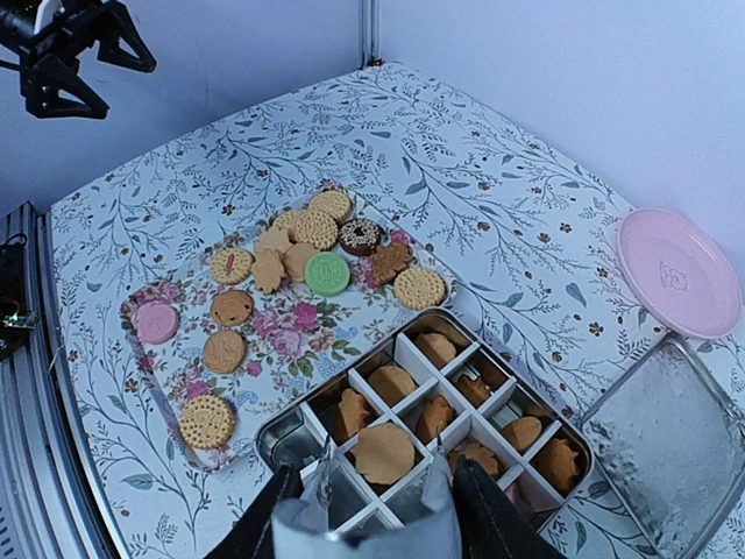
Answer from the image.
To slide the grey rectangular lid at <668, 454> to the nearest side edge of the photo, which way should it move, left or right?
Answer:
right
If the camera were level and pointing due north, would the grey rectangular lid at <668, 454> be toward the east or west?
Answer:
east
